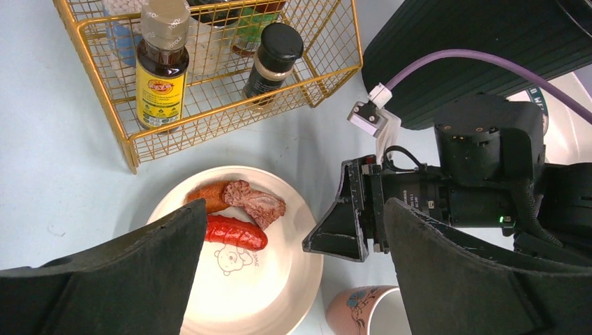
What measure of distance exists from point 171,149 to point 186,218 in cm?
24.6

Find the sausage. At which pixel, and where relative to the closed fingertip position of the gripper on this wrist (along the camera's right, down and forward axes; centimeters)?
(234, 232), offset (-6.7, 5.0, 17.3)

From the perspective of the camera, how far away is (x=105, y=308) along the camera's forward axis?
7.1 centimetres

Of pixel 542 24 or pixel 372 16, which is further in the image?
pixel 372 16

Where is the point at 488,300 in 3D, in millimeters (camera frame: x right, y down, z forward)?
(43, 30, 68)

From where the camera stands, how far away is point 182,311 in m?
0.12

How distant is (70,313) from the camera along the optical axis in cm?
6.0

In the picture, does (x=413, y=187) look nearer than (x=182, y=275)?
No

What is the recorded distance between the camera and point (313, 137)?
1.407 feet

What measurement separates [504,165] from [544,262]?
0.571 feet

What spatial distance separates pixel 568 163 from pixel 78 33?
0.91 meters

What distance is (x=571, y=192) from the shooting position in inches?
8.63

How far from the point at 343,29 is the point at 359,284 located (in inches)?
16.07

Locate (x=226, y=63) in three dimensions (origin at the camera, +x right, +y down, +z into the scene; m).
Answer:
(-0.086, -0.125, 0.361)

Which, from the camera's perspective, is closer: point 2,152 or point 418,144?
point 2,152

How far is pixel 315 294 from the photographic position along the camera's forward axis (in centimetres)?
34.3

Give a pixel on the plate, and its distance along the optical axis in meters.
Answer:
[265,293], 0.345 meters

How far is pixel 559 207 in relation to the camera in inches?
8.56

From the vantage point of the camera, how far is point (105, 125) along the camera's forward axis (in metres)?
0.33
